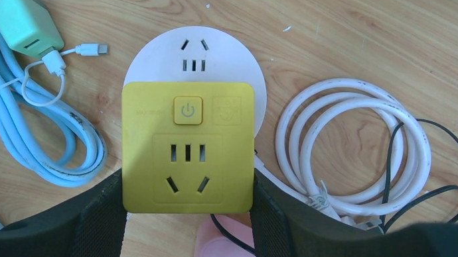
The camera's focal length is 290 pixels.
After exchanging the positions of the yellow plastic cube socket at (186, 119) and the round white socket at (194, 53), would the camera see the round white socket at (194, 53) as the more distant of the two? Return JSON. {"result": "no"}
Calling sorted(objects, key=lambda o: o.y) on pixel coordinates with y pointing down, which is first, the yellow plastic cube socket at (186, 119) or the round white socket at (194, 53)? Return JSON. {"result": "the round white socket"}
